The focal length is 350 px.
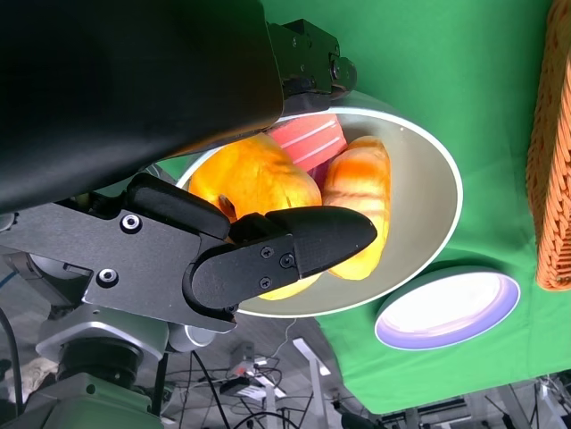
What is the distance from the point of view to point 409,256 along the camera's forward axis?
0.28m

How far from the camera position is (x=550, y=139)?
0.872ft

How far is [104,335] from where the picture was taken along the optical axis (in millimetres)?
420

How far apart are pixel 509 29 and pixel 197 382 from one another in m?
2.52

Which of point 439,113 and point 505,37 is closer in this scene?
point 505,37

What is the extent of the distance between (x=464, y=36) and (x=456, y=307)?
0.39 metres

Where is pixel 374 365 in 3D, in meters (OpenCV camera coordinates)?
(0.152, 0.276, 0.640)

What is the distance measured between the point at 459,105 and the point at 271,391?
2619mm

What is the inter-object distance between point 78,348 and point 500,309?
21.60 inches

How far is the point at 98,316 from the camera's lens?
1.347ft

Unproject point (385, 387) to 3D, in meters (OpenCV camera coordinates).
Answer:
(0.197, 0.360, 0.727)

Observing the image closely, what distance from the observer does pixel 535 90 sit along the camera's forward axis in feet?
0.92

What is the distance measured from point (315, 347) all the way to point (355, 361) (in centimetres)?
164.1

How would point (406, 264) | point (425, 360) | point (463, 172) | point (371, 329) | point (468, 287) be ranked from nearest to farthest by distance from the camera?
point (406, 264) → point (463, 172) → point (468, 287) → point (371, 329) → point (425, 360)

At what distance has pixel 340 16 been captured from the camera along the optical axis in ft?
0.75

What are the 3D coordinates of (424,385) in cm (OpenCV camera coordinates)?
(28.2, 36.1, 73.7)

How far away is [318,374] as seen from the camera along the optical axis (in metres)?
2.28

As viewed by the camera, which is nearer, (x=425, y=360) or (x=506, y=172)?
(x=506, y=172)

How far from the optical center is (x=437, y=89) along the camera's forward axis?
272 mm

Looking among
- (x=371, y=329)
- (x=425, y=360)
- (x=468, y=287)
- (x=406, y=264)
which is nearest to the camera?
(x=406, y=264)

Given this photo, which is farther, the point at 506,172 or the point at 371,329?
the point at 371,329

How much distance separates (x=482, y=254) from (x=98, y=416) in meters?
0.45

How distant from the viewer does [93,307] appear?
1.368 ft
